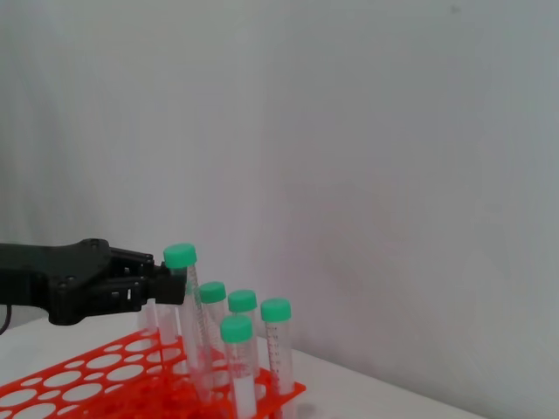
Q: Quick one: the surface at (403, 51) nearer the lens than the surface at (345, 259)? Return a boolean.
A: True
Q: Where along the depth axis is the surface at (199, 220), counting from the camera? Round it. Answer in a sentence.
A: The surface at (199, 220) lies at roughly 64 cm from the camera.
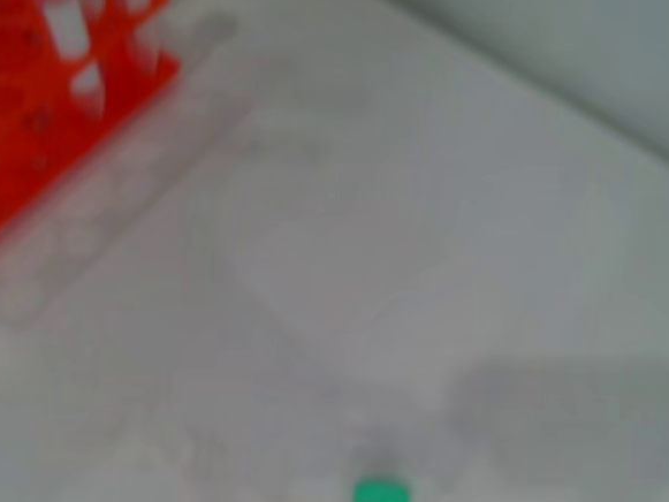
Q: Quick one: the surface at (454, 8) nearer the lens than the surface at (296, 336)? Return a boolean.
A: False
Q: Where along the depth axis is the surface at (160, 217), counting from the camera? Round it. Answer in a sentence.
A: The surface at (160, 217) lies at roughly 35 cm from the camera.
